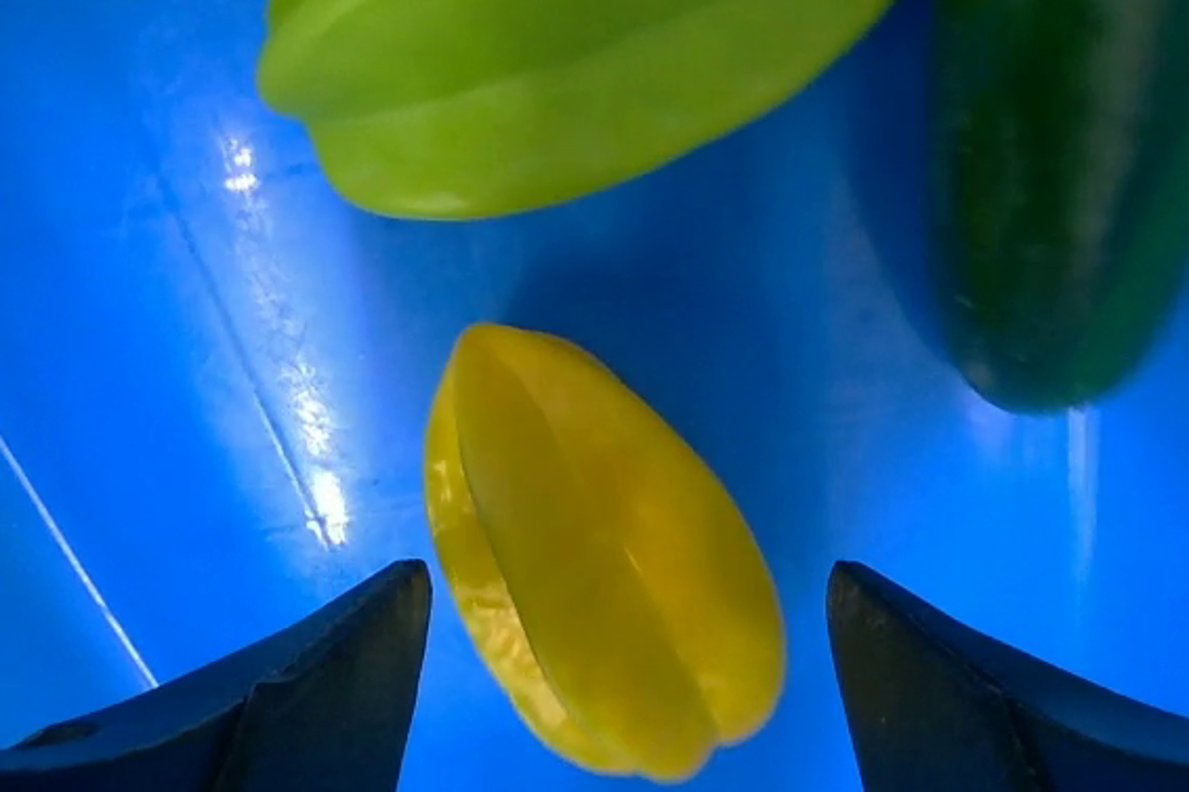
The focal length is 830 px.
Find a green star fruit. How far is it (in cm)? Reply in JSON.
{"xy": [561, 61], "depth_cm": 10.5}
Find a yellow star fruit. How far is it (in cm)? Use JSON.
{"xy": [595, 547], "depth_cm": 14.2}
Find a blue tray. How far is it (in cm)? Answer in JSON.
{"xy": [164, 337], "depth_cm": 17.5}
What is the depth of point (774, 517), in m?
0.19
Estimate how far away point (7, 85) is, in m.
0.15
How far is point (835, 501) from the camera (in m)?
0.19
